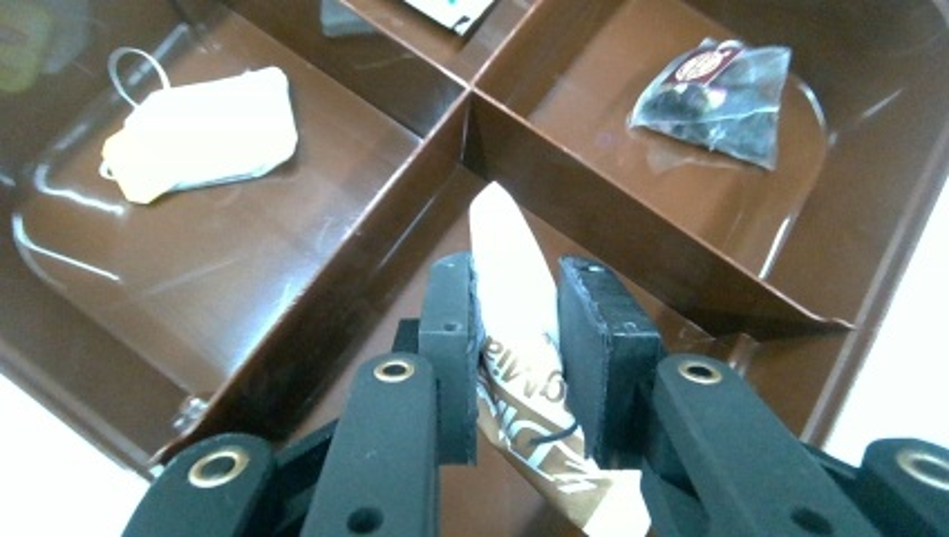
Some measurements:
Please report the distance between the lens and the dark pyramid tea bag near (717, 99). Looks like 17.8 cm.
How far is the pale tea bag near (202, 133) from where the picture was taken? Maybe 17.3 cm.
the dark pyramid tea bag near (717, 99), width The dark pyramid tea bag near (717, 99): about 4.9 cm.
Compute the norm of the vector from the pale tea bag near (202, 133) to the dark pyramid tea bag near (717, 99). My estimate is 18.8 cm.
